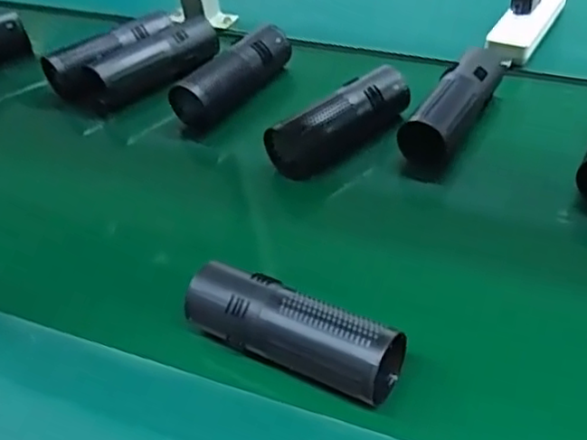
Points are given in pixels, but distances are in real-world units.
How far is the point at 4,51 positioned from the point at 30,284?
0.332 m

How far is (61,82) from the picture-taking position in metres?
0.833

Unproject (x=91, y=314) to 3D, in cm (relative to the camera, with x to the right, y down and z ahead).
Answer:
(-32.3, 15.4, 108.9)

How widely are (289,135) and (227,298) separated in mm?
228

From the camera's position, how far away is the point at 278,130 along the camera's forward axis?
653mm

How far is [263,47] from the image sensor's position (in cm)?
79.1

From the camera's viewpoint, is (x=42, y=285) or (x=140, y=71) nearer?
(x=140, y=71)

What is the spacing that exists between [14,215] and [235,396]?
70.7 cm

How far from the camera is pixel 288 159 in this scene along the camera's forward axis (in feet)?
2.174

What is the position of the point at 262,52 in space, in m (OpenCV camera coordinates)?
(-0.035, -0.200, 0.790)

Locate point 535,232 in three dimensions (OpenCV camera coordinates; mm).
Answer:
(242, 13, 624)

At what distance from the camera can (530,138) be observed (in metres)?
0.675

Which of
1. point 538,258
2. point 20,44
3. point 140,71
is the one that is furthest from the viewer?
point 20,44

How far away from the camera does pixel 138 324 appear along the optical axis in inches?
45.84

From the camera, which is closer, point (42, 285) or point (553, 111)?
point (553, 111)

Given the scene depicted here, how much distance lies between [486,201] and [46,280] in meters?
0.688

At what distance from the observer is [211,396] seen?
1.573ft

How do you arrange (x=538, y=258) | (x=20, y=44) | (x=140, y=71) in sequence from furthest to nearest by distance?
(x=20, y=44)
(x=140, y=71)
(x=538, y=258)

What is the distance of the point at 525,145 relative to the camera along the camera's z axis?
673 mm

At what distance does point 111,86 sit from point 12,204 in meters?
0.357

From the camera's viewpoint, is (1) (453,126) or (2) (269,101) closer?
(1) (453,126)

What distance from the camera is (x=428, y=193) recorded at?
681 millimetres

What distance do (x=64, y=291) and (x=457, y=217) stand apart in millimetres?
661
